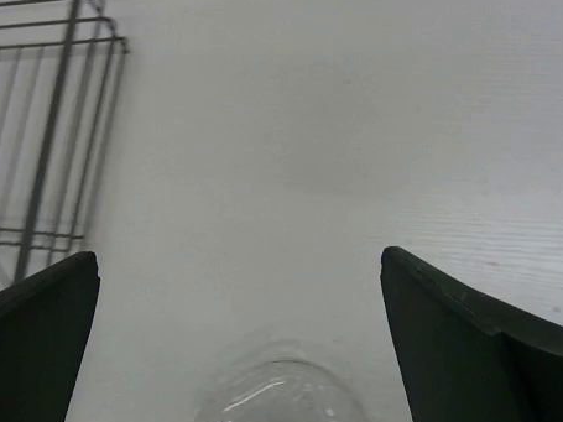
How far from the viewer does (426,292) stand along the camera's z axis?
0.11 m

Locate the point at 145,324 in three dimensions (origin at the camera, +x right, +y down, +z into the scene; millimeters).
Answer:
(-113, 94, 401)

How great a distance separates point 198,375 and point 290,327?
0.272ft

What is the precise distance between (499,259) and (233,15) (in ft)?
0.99

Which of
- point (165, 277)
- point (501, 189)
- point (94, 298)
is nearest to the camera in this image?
point (94, 298)

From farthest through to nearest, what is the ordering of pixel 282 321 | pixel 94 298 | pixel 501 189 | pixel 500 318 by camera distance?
pixel 282 321
pixel 501 189
pixel 94 298
pixel 500 318

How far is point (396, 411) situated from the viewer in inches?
13.29

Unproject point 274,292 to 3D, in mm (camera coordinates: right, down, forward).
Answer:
(-6, 62, 377)

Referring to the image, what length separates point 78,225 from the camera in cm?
43.7

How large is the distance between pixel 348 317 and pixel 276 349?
0.06 meters

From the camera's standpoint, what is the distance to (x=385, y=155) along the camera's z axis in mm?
374

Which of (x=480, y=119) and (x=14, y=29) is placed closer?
(x=480, y=119)

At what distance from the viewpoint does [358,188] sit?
1.229 ft

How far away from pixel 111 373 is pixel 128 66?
11.00 inches

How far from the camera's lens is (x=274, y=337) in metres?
0.37

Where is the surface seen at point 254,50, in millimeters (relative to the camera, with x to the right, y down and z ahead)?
(-24, -141, 423)

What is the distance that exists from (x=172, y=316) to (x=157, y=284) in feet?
0.10

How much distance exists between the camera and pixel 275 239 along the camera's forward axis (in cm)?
38.4

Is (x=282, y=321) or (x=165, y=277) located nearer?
(x=282, y=321)

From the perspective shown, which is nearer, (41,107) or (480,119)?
(480,119)

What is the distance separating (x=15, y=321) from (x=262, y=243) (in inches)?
11.54

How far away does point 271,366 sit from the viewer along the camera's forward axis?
366mm

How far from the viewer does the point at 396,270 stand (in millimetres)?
135
